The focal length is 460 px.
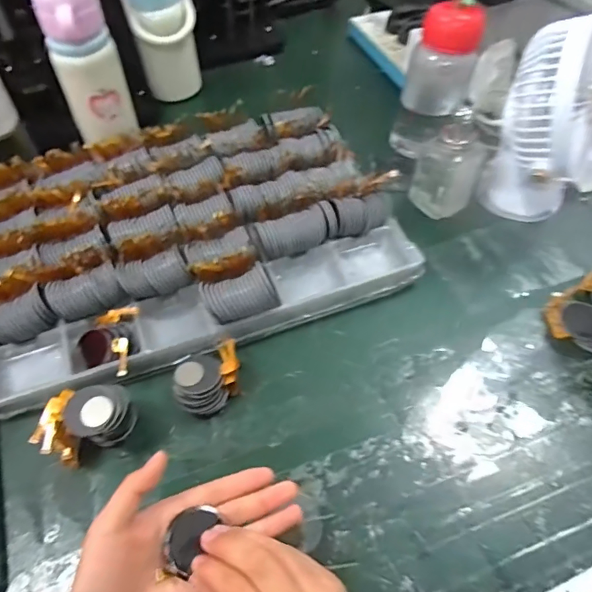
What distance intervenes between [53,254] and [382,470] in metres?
0.392

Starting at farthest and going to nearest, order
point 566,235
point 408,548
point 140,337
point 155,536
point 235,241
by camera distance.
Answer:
point 566,235, point 235,241, point 140,337, point 408,548, point 155,536

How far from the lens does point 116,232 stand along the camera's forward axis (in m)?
0.493

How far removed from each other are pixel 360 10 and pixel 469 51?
1.586ft

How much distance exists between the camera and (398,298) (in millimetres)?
497

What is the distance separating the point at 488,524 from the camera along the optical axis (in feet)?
1.189

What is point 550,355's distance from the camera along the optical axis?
0.456m

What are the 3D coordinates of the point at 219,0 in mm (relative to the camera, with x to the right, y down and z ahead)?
(-129, -485, 781)

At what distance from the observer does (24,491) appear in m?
0.377

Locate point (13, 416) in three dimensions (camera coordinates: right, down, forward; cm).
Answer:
(-26.5, 11.4, 41.5)

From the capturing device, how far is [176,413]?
0.407 m

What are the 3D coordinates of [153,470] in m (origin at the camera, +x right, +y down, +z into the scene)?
(-0.098, 0.119, 0.304)

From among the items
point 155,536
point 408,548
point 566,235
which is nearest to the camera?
point 155,536

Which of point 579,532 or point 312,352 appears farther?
point 312,352

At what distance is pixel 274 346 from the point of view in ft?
1.504

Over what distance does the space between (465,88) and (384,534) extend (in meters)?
0.518

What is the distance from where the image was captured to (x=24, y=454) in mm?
391

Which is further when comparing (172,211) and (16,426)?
(172,211)

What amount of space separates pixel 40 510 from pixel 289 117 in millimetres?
509

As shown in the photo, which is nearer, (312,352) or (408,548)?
(408,548)

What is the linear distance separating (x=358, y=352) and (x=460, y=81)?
36.8 centimetres

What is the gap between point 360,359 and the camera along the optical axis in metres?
0.450

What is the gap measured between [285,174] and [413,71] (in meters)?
0.211
